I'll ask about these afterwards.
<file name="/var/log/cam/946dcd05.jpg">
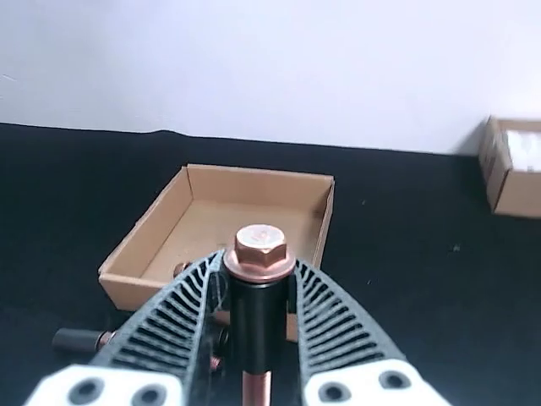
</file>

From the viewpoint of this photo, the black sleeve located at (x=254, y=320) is 11.9 centimeters away.
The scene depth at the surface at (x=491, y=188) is 38.6 centimeters.
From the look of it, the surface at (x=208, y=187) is 40.5 centimeters from the camera.
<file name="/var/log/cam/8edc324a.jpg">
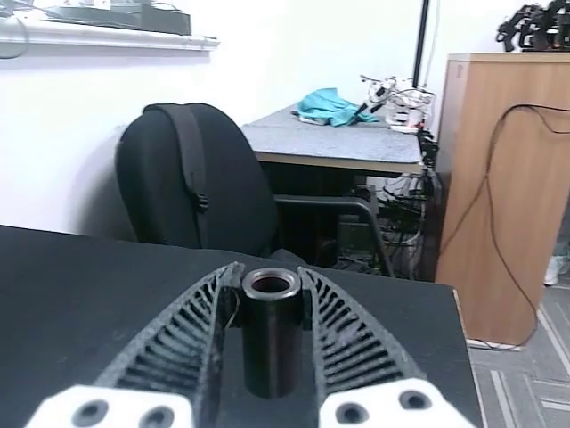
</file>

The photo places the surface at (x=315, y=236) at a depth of 125.9 centimeters.
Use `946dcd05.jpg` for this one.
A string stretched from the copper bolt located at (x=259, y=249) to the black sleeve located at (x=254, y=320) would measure 2.4 centimeters.
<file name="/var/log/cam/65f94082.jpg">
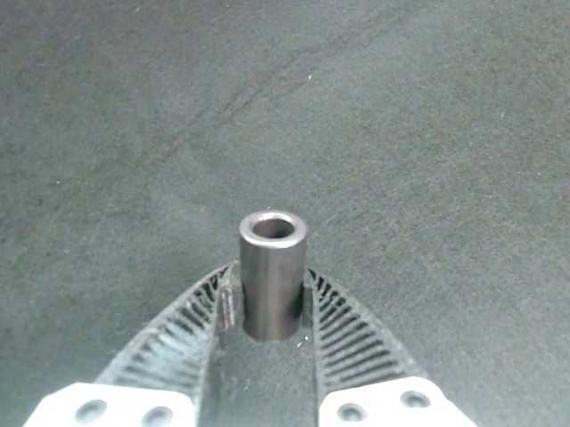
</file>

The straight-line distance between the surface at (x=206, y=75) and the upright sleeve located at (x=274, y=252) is 13.6 centimeters.
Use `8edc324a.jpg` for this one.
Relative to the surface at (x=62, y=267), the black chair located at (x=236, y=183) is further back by 44.0 centimeters.
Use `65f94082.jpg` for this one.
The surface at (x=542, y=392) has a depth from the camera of 15.4 centimeters.
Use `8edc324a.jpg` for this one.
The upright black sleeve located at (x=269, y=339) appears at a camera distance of 11.9 centimeters.
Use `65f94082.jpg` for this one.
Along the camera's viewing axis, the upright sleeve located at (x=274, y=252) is 10.8 centimeters out.
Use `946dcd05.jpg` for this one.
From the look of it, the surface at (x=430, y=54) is 39.9 centimeters from the camera.
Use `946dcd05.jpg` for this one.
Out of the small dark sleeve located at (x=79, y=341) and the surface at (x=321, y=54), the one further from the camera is the surface at (x=321, y=54).
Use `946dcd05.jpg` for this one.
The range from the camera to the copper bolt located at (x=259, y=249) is 11.3 centimeters.
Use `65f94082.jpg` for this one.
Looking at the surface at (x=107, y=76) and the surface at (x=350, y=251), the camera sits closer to the surface at (x=350, y=251).
